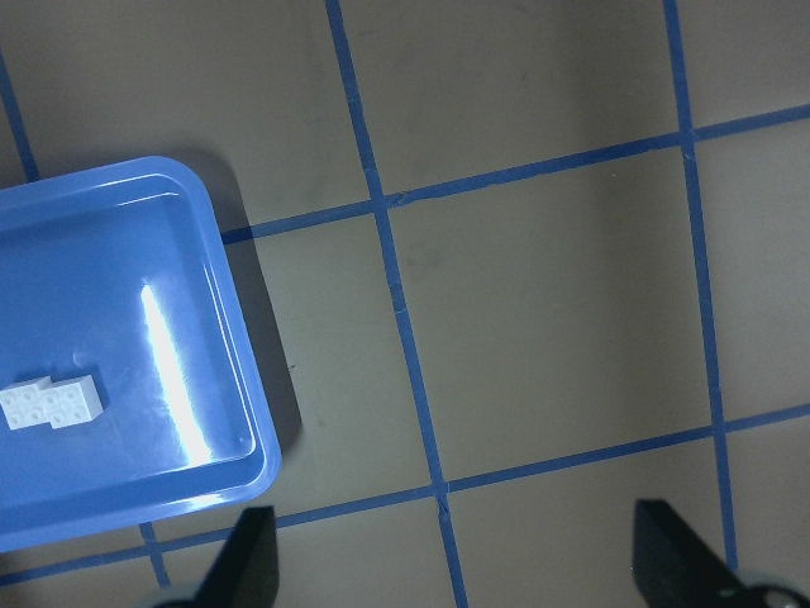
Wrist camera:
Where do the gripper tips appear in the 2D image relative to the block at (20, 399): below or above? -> Below
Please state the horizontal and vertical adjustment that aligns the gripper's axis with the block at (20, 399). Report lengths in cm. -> Left 30.7 centimetres and down 4.6 centimetres
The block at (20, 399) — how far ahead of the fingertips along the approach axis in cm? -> 28.1 centimetres
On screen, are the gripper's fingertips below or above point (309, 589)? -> Above
